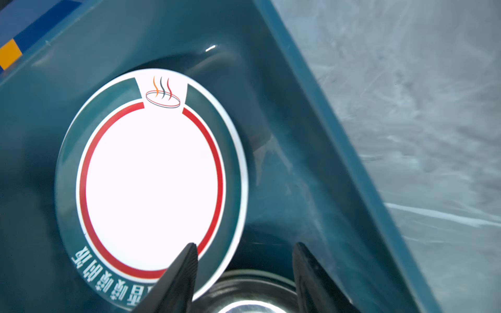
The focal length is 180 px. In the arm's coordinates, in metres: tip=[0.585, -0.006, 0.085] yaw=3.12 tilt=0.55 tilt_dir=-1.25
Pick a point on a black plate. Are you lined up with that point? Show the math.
Black plate: pixel (251, 293)
Where the gripper would land: (256, 216)
Offset right in the image ≈ 0.000 m
Offset up in the image ≈ -0.044 m
Image right, in the arm's axes = (cos(yaw), sin(yaw)) = (cos(3.12), sin(3.12)) = (-1.000, 0.022)
Image up, in the arm's axes = (-sin(yaw), cos(yaw)) = (-0.022, -1.000)
Move = offset right * image right + offset up * image up = 0.000 * (-1.000, 0.022) + (-0.044) * (-0.022, -1.000) = (0.001, 0.044) m
Goal = tip + move = (0.585, -0.006) + (0.001, 0.044) = (0.586, 0.038) m
Length of the move = sqrt(0.001^2 + 0.044^2) = 0.044 m
Lined up (within 0.02 m)? 0.044 >= 0.02, so no
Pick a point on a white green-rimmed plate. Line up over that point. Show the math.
White green-rimmed plate: pixel (151, 189)
Where the gripper would land: (256, 216)
Offset right in the image ≈ -0.092 m
Offset up in the image ≈ 0.021 m
Image right, in the arm's axes = (cos(yaw), sin(yaw)) = (cos(3.12), sin(3.12)) = (-1.000, 0.022)
Image up, in the arm's axes = (-sin(yaw), cos(yaw)) = (-0.022, -1.000)
Move = offset right * image right + offset up * image up = -0.092 * (-1.000, 0.022) + 0.021 * (-0.022, -1.000) = (0.092, -0.023) m
Goal = tip + move = (0.585, -0.006) + (0.092, -0.023) = (0.677, -0.029) m
Length of the move = sqrt(0.092^2 + (-0.023)^2) = 0.095 m
Already lined up (within 0.02 m)? 0.095 >= 0.02, so no
